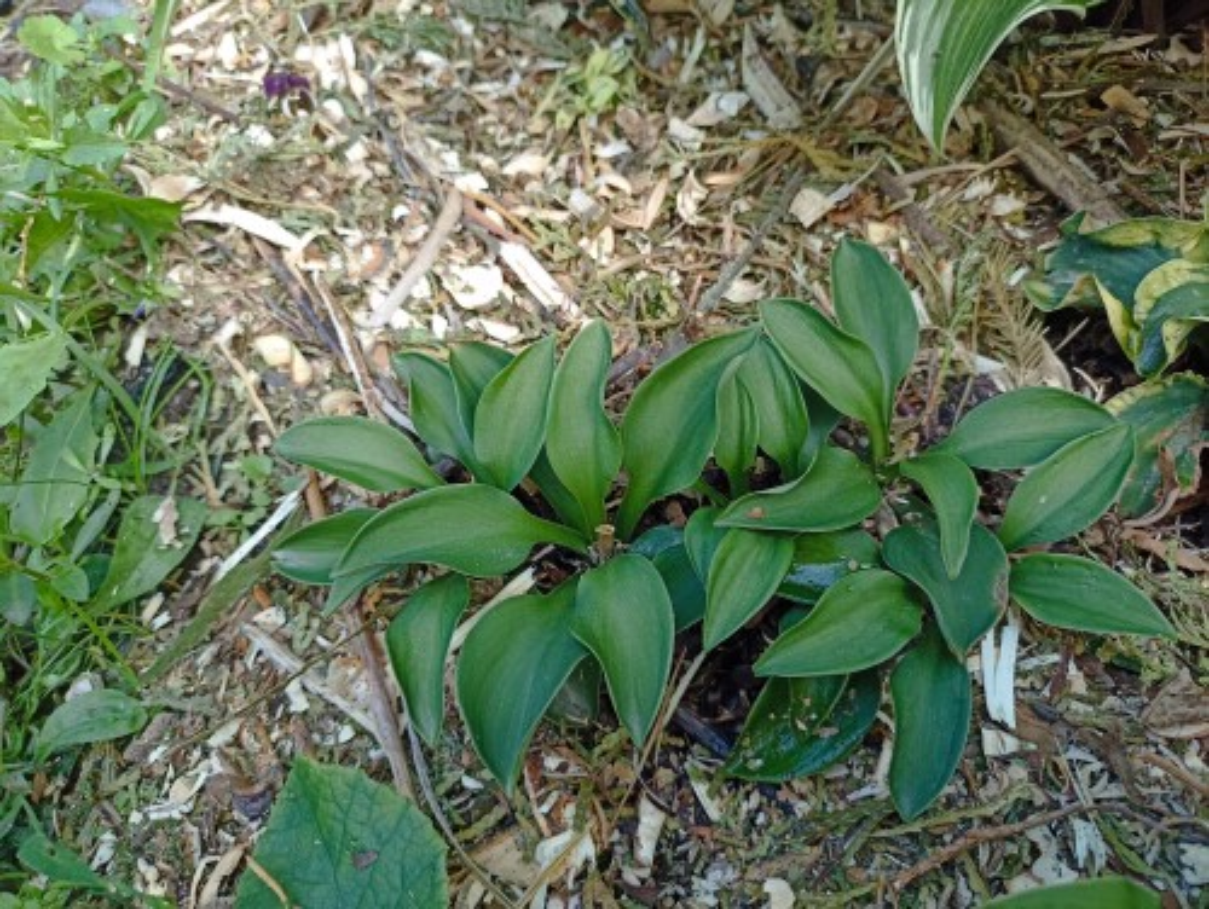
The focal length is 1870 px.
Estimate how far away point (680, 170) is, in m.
0.847
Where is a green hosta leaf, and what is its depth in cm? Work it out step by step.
Pixel: (453, 533)
Edges: (349, 545), (571, 530)
Size in pixels = √((571 - 349)² + (545 - 530)²) = 223 px
Physical size ≈ 8.2 cm
Distance = focal length · physical size / size in pixels = 1870 · 8.2 / 223 = 68.8 cm
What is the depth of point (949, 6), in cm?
70.3
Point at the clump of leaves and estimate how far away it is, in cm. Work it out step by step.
Pixel: (726, 540)
Edges: (284, 540), (1096, 518)
Size in pixels = √((1096 - 284)² + (540 - 518)²) = 812 px
Physical size ≈ 29.9 cm
Distance = focal length · physical size / size in pixels = 1870 · 29.9 / 812 = 68.9 cm
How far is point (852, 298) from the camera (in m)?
0.722
